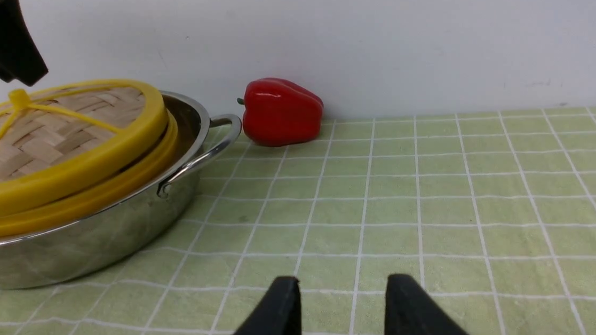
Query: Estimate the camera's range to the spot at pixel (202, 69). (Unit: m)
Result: 0.520 m.
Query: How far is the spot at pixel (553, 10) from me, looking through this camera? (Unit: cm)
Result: 43.0 cm.
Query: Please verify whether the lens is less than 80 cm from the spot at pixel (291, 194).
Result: Yes.
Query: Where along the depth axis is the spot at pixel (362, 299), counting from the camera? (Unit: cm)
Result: 28.9 cm.
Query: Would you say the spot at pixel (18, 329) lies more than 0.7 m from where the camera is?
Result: No.
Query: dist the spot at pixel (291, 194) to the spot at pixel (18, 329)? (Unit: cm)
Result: 20.8 cm.
